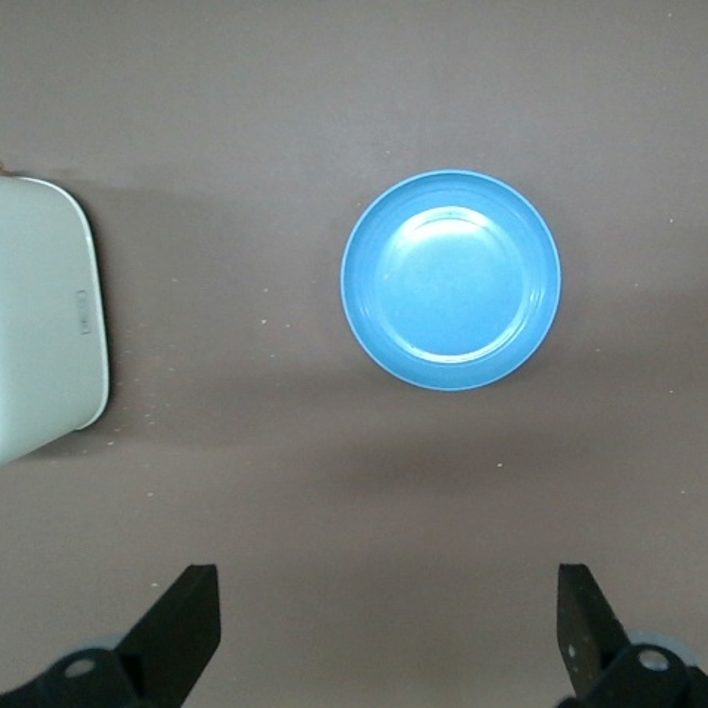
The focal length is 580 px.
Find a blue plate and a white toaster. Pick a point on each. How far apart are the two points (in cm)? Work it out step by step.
Blue plate: pixel (449, 271), depth ~ 53.5 cm
White toaster: pixel (28, 368), depth ~ 42.9 cm
Difference in the image plane ~ 33.3 cm
Depth difference = 53.5 - 42.9 = 10.6 cm
Total distance = sqrt(difference in the image plane**2 + depth difference**2) = sqrt(33.3**2 + 10.6**2) = 34.9 cm
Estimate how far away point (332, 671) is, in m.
0.621
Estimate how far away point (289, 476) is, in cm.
57.8
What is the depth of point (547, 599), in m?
0.609
